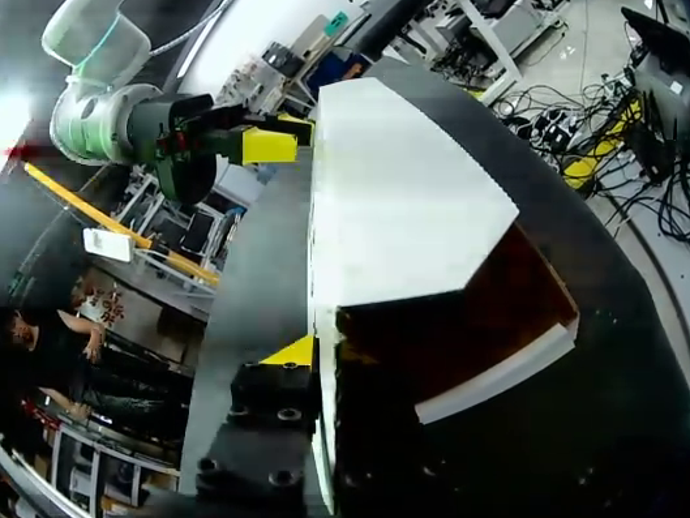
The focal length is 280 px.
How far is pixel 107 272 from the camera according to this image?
2.415 meters

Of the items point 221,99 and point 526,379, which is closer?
point 526,379

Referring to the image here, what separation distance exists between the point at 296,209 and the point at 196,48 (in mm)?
4914

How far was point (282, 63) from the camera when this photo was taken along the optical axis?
3.346 meters

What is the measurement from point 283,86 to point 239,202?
2.007 meters

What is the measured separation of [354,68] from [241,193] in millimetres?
2667

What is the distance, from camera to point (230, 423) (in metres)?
0.062

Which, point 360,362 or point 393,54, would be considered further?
point 393,54

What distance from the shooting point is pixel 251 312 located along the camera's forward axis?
401 mm

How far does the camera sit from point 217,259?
1.672 metres

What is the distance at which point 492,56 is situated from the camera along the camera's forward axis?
1.143 m

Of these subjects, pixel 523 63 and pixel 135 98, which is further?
pixel 523 63

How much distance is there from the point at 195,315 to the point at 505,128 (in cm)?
361.4

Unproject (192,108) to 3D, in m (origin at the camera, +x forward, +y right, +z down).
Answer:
(0.195, -0.137, -0.135)

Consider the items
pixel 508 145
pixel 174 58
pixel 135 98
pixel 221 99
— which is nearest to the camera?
pixel 508 145

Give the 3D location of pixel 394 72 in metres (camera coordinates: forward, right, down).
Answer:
(0.393, 0.093, -0.320)

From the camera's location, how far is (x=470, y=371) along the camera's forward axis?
112mm

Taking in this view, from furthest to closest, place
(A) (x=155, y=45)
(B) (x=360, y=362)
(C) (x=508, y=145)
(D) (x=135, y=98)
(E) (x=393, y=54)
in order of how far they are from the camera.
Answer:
1. (A) (x=155, y=45)
2. (E) (x=393, y=54)
3. (D) (x=135, y=98)
4. (C) (x=508, y=145)
5. (B) (x=360, y=362)

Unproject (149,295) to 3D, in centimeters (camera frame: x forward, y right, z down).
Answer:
(272.5, -235.7, 49.6)

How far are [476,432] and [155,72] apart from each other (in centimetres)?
540.9

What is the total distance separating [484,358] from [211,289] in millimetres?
3227

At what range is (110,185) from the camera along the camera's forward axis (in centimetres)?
298.2

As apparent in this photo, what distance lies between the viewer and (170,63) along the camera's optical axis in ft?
10.019
